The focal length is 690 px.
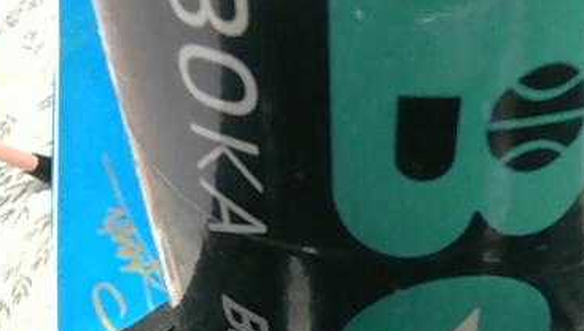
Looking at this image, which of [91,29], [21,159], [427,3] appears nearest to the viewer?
[427,3]

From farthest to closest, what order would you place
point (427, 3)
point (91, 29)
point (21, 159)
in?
point (91, 29)
point (21, 159)
point (427, 3)

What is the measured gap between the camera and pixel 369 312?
0.071 metres

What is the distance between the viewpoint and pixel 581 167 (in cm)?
6.2

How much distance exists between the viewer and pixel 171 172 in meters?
0.073

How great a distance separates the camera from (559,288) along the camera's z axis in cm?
7.3

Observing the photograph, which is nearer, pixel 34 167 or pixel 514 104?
pixel 514 104

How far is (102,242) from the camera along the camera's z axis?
0.481m

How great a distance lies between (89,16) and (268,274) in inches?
26.31

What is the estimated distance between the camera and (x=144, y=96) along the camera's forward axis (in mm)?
70

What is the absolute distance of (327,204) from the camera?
0.064 m

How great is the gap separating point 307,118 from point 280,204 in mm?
10

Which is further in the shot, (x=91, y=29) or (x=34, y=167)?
(x=91, y=29)

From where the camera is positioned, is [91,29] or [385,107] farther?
[91,29]

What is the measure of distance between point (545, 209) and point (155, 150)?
1.58 inches

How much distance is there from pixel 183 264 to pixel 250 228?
0.053ft

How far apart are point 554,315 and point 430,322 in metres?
0.016

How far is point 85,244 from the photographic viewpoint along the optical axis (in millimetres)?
484

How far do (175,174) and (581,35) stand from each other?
4.2 cm

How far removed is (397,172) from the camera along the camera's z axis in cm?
6.1

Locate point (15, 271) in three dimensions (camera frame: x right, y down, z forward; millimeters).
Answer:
(-192, 76, 514)

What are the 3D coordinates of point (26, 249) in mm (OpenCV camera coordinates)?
(-189, 61, 528)

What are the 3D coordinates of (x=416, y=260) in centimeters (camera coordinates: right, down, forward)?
(1.2, 0.9, 6.7)
